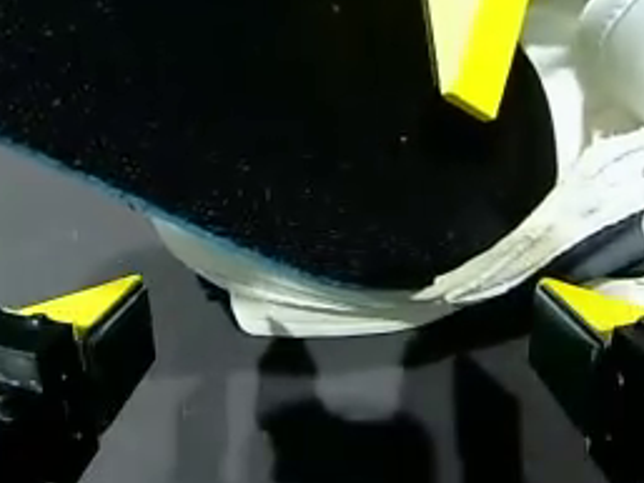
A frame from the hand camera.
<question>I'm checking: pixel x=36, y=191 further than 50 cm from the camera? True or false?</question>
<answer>False</answer>
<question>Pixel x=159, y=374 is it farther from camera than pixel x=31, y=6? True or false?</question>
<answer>True</answer>
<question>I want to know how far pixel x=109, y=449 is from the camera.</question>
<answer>About 20.7 cm</answer>
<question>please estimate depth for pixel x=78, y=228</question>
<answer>About 24.0 cm</answer>
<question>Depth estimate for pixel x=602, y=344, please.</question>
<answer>About 8.0 cm</answer>
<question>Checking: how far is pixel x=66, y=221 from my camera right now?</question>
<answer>About 24.3 cm</answer>
